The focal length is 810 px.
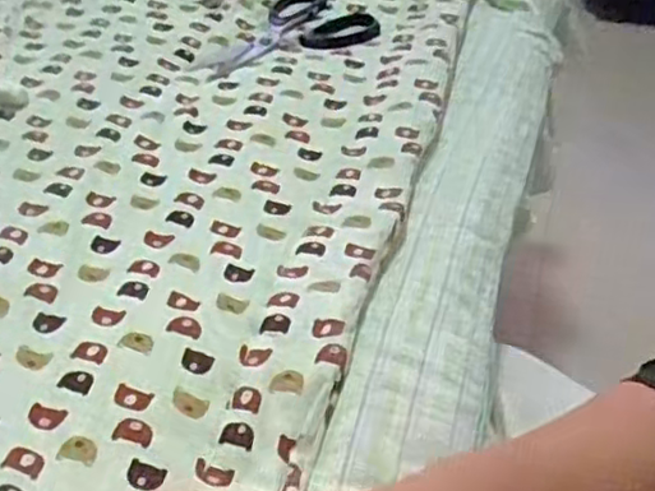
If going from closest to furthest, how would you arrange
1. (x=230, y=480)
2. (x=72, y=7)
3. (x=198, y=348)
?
1. (x=230, y=480)
2. (x=198, y=348)
3. (x=72, y=7)

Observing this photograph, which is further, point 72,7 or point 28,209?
point 72,7

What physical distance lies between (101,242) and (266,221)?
10.5 centimetres

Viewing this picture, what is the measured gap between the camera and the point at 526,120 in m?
0.694

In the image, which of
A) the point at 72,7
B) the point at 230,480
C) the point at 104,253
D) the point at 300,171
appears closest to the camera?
the point at 230,480

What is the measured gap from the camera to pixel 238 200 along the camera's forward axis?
535 mm

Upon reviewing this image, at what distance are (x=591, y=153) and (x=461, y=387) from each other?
137.2 cm

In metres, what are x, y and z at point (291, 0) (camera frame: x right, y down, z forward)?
(-0.035, -0.235, 0.785)

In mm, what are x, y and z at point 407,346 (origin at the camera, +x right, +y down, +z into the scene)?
(45, 57, 457)

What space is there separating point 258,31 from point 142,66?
12.5 cm

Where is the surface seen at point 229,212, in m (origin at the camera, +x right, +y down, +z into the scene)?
(-0.064, -0.021, 0.524)

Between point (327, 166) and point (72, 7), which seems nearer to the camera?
point (327, 166)

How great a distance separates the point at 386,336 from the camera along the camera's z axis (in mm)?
455

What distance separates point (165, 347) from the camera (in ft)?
1.403

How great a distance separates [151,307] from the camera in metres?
0.448

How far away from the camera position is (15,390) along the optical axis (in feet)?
1.307

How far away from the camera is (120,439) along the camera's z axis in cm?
38.3

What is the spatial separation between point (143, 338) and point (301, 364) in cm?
8.7

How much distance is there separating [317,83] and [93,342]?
1.051 feet

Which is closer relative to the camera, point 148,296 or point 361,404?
point 361,404

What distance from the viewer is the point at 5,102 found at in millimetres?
598

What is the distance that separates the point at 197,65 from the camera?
0.678 m
